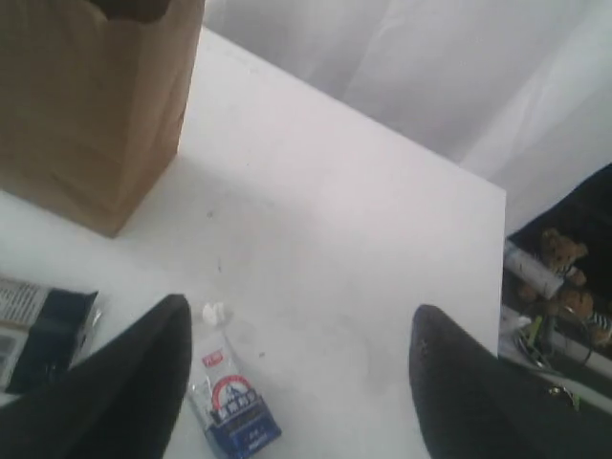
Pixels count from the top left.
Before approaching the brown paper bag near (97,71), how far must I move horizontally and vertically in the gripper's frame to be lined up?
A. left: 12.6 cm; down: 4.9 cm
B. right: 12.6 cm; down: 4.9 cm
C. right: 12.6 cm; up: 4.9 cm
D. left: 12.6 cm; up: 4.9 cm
D. left: 12.6 cm; up: 4.9 cm
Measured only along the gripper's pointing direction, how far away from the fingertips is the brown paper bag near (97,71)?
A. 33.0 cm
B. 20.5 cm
B. 20.5 cm
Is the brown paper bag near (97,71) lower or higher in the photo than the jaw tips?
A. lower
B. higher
B. higher
